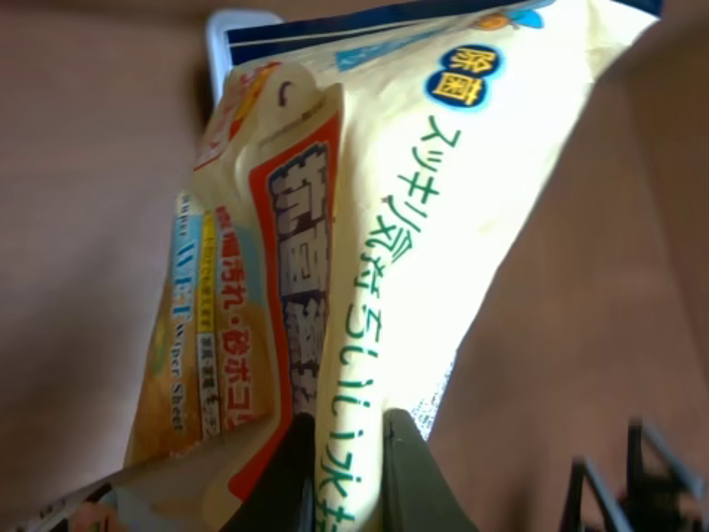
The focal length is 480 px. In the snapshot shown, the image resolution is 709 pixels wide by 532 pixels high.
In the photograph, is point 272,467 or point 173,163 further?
point 173,163

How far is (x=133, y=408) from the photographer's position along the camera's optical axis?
42.9cm

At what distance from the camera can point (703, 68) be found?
0.858 m

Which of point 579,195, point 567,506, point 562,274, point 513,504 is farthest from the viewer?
point 579,195

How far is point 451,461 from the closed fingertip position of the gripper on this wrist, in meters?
0.551

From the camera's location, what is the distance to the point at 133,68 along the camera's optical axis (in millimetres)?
484

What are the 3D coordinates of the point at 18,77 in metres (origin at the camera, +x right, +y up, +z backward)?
(-0.312, 0.175, -0.430)

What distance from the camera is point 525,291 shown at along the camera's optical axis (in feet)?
2.326

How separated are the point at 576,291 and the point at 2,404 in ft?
2.461

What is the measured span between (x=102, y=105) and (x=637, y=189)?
0.893 meters

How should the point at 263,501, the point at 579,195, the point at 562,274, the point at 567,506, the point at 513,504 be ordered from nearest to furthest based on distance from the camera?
the point at 263,501 < the point at 567,506 < the point at 513,504 < the point at 562,274 < the point at 579,195

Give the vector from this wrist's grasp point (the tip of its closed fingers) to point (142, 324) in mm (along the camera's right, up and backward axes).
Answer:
(-196, -21, -350)

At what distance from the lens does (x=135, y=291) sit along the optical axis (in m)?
0.447

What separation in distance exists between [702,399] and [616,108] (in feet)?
1.835

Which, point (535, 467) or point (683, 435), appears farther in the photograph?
point (683, 435)

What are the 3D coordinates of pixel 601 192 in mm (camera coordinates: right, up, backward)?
(430, 127, -850)

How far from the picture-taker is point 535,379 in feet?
2.252

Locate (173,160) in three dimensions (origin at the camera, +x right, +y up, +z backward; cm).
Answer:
(-18.7, 10.9, -48.8)

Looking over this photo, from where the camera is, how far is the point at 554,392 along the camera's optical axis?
2.296ft

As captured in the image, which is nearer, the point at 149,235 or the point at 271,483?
the point at 271,483

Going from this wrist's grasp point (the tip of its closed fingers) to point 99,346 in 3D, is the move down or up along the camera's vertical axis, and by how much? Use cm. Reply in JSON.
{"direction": "down", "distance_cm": 3.9}

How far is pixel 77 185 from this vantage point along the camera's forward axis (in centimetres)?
43.9

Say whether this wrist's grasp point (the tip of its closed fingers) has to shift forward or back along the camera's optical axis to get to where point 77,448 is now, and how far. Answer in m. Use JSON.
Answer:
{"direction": "forward", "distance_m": 0.307}

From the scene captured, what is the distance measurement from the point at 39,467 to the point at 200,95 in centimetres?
38.8

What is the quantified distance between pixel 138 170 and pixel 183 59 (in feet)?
0.458

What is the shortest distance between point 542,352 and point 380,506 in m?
0.700

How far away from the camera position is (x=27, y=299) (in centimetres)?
40.3
